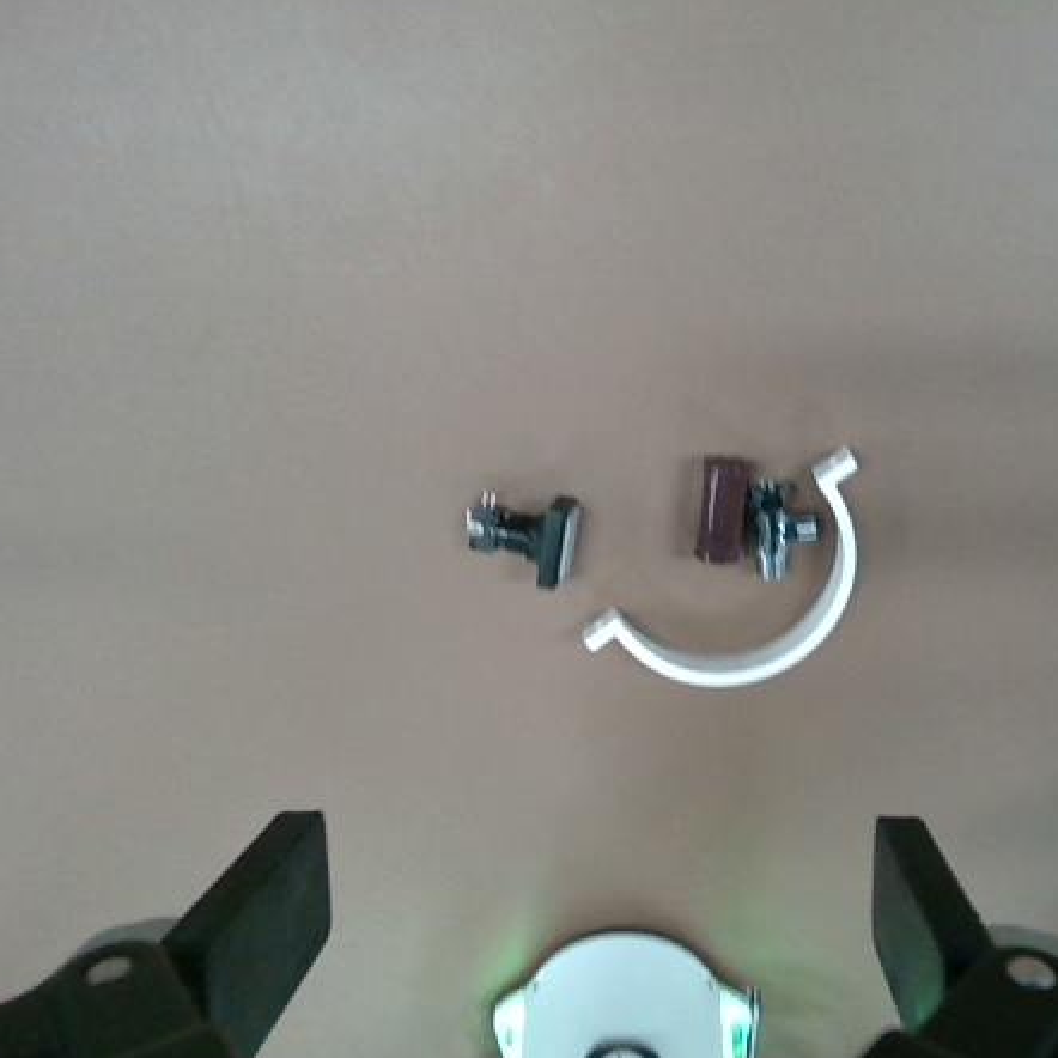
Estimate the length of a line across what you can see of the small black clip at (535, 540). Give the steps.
Real span ≈ 6.5 cm
Edge pixels: (467, 539), (574, 542)
Span in the image = √((574 − 467)² + (542 − 539)²) = 107 px
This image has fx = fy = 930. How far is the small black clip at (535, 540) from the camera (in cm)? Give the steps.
Distance = focal length × real span / span in the image = 930 × 6.5 / 107 = 56.5 cm
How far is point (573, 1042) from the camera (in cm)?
60.6
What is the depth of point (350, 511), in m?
0.562
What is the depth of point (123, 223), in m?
0.506
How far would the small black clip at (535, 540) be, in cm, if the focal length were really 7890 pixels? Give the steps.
Distance = focal length × real span / span in the image = 7890 × 6.5 / 107 = 479.3 cm
